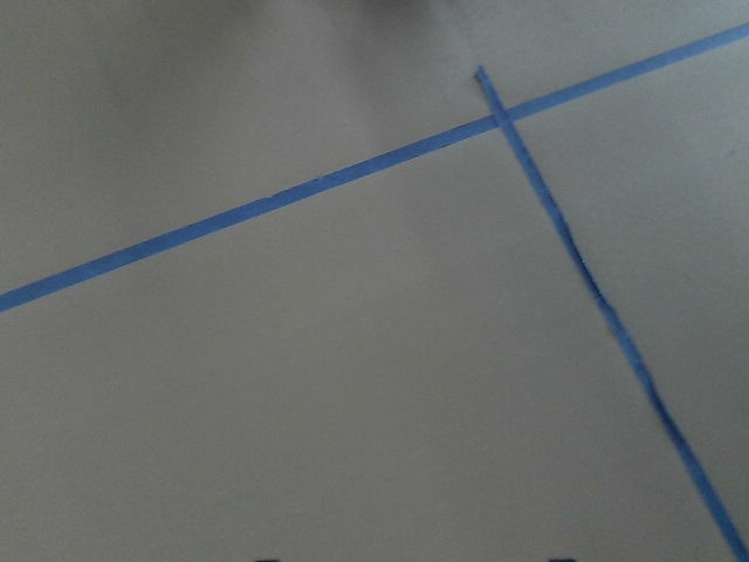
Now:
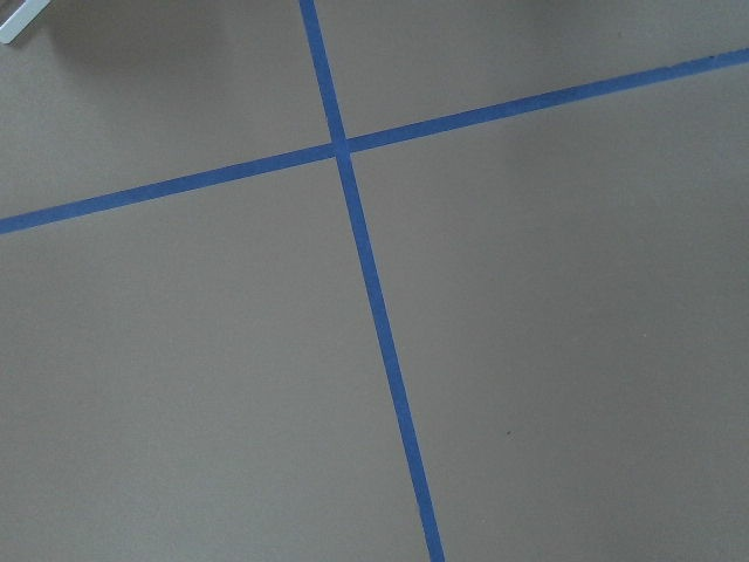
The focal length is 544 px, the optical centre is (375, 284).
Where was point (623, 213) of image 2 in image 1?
[244, 367]
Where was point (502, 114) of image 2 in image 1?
[82, 278]
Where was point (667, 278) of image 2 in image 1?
[310, 434]
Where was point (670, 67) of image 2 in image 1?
[274, 197]
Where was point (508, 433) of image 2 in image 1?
out of view
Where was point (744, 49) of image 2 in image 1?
[354, 167]
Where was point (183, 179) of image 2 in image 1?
out of view
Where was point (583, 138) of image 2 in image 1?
[184, 289]
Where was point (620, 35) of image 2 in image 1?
[213, 173]
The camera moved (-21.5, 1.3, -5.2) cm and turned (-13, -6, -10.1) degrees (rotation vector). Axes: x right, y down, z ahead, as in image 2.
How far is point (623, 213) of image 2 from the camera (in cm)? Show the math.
Match in image 1: (244, 367)
Lens distortion: small
Without the rotation = (244, 367) rotated by (13, 6, 10.1) degrees = (302, 224)
Disparity in x = 302 - 623 = -321 px
Pixels from centre = 302 - 375 = -73 px
Depth = (focal length · move right - pixels from centre · move ahead) / disparity = (544 · (-21.5) - (-73) · (-5.2)) / (-321) = (-11696 - 379.6) / (-321) = -12075.6 / (-321) = 37.6 cm
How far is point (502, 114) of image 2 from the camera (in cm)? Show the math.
Match in image 1: (82, 278)
Lens distortion: small
Without the rotation = (82, 278) rotated by (13, 6, 10.1) degrees = (158, 109)
Disparity in x = 158 - 502 = -344 px
Pixels from centre = 158 - 375 = -217 px
Depth = (focal length · move right - pixels from centre · move ahead) / disparity = (544 · (-21.5) - (-217) · (-5.2)) / (-344) = (-11696 - 1128.4) / (-344) = -12824.4 / (-344) = 37.3 cm
